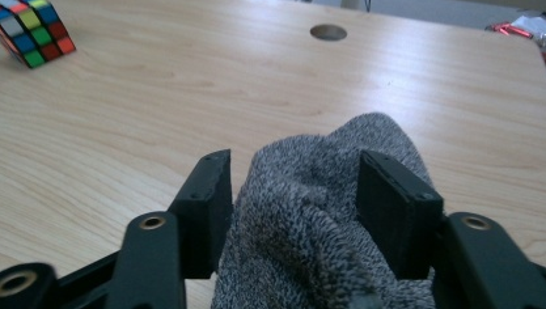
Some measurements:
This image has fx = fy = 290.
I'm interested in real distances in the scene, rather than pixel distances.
Question: Could you work out the distance between pixel [320, 66] and pixel [25, 170]?
Answer: 29.4 centimeters.

Question: Of pixel [320, 66] and pixel [411, 132], which one is farther from the camera?
Answer: Pixel [320, 66].

Question: Give the depth of pixel [145, 96] relative to the camera.
Answer: 28.8 centimeters.

Question: How long would a straight line from pixel [481, 122] to pixel [182, 98] be?
Answer: 28.5 centimeters.

